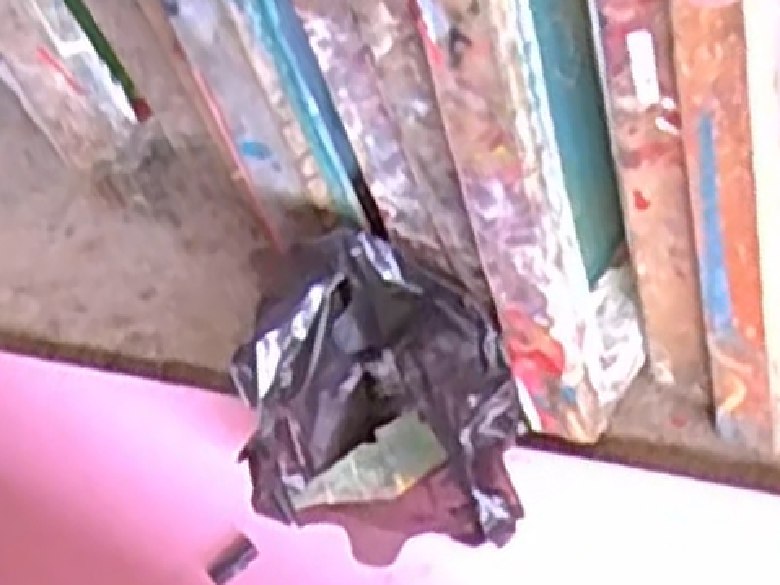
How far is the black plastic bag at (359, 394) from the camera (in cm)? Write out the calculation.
Endpoints: (372, 232), (372, 564)
Real span ≈ 16.5 cm
Apparent span = 564 − 232 = 332 px
Focal length ≈ 1300 px
Depth = focal length × real span / apparent span = 1300 × 16.5 / 332 = 64.6 cm
